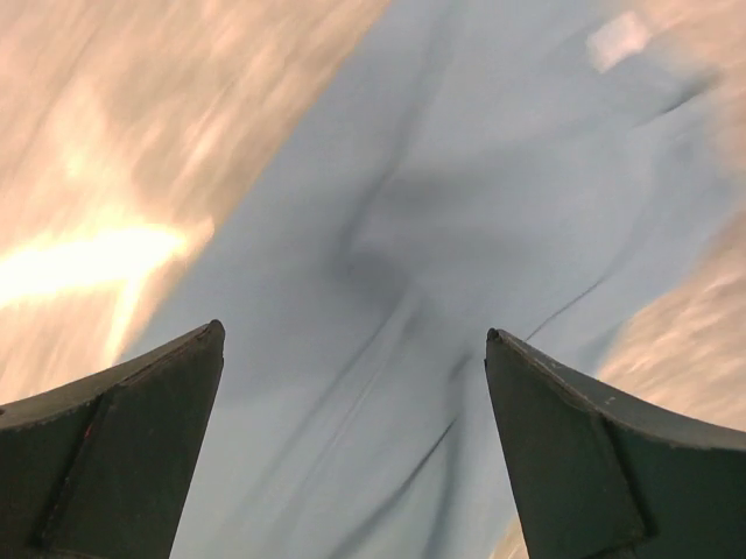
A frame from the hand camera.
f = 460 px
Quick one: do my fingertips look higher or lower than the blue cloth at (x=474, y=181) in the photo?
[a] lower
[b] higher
a
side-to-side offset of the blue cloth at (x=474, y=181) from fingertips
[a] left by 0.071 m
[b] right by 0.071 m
b
